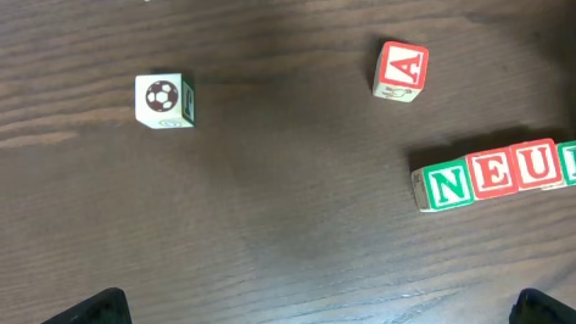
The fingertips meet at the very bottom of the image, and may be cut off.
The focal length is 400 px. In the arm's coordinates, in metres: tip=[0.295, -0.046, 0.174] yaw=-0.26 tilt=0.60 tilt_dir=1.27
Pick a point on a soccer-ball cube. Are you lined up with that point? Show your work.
Soccer-ball cube: pixel (165, 99)
Going straight down, the gripper lands at: (309, 260)
Offset right in the picture ≈ -0.094 m
Offset up in the picture ≈ 0.102 m
Picture right, in the arm's axes = (cos(yaw), sin(yaw)) = (cos(-0.26), sin(-0.26)) = (0.966, -0.257)
Picture up, in the arm's axes = (-sin(yaw), cos(yaw)) = (0.257, 0.966)
Move = offset right × picture right + offset up × picture up = -0.094 × (0.966, -0.257) + 0.102 × (0.257, 0.966) = (-0.065, 0.123) m
Target = tip + move = (0.295, -0.046) + (-0.065, 0.123) = (0.230, 0.077) m
Length of the move = √((-0.065)² + 0.123²) = 0.139 m
Lined up (within 0.02 m)? 0.139 ≥ 0.02, so no
